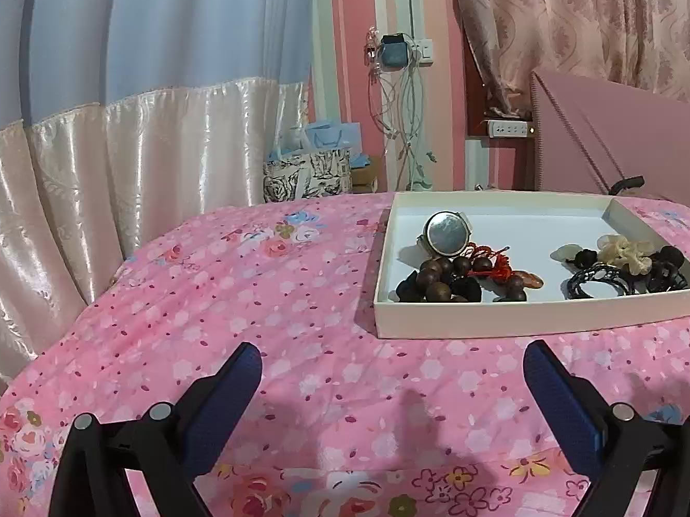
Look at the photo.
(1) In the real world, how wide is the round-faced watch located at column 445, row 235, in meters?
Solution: 0.048 m
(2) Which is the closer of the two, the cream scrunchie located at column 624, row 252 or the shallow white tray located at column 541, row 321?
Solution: The shallow white tray
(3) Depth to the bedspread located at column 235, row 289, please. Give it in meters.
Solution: 0.286 m
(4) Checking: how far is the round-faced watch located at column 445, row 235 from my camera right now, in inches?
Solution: 11.5 in
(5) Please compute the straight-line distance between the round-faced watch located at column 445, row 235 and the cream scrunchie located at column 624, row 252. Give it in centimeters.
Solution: 18.1 cm
